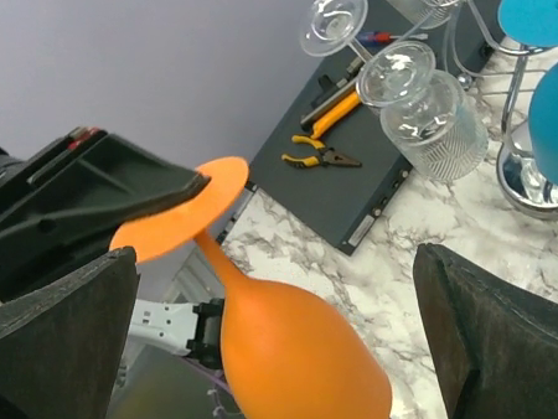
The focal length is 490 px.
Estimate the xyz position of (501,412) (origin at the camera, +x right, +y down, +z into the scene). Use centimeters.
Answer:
(4.2, 3.8, 9.1)

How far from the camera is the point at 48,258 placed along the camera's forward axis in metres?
0.256

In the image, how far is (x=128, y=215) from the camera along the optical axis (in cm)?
24.3

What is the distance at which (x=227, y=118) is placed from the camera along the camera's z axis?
90.6 centimetres

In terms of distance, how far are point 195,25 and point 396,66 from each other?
553 mm

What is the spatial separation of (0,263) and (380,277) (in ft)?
1.728

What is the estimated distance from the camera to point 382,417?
0.270 meters

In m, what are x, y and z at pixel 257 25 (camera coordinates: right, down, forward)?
(-0.039, -0.333, 0.866)

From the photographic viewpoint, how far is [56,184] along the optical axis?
0.869ft

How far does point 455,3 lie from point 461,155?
120 mm

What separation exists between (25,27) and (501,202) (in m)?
0.691

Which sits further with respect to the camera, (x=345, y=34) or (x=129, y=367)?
(x=129, y=367)

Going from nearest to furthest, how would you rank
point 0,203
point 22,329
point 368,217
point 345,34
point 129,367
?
point 22,329 → point 0,203 → point 345,34 → point 368,217 → point 129,367

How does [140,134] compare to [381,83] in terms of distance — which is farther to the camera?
[140,134]

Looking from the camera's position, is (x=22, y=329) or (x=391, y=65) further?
(x=391, y=65)

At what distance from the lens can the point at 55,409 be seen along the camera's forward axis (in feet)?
0.332

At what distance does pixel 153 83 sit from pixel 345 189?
36.5 centimetres

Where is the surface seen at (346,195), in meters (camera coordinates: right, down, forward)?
(0.102, -0.022, 0.729)

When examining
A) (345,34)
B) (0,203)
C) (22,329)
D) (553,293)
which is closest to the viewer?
(22,329)

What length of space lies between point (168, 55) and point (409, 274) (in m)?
0.520

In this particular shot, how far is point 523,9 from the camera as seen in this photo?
29.2 cm

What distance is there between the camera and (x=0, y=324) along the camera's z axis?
0.292 feet

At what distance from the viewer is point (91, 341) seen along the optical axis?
0.385 ft
